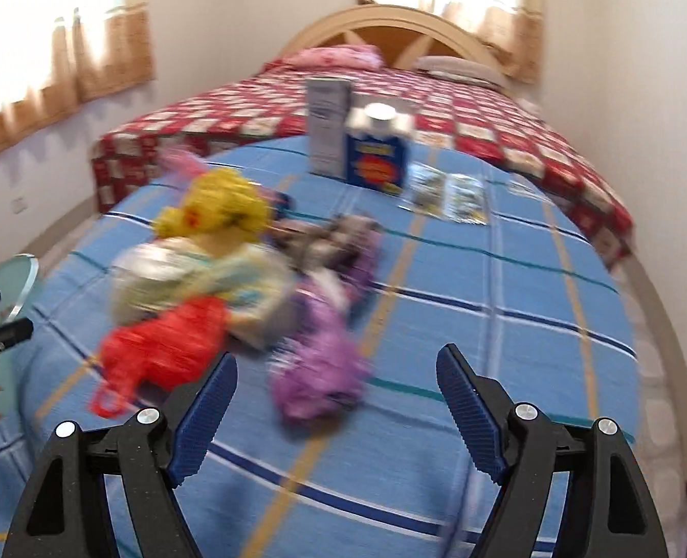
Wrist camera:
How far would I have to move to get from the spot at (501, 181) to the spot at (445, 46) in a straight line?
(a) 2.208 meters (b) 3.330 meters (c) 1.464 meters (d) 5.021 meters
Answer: (a)
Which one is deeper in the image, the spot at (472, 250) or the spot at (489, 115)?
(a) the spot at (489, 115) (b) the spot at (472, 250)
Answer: (a)
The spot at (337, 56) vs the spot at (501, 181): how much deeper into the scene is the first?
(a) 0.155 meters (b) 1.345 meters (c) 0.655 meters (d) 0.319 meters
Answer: (b)
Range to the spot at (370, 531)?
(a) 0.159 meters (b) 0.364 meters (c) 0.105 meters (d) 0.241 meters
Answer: (c)
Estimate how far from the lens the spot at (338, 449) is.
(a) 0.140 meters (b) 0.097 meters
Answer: (a)
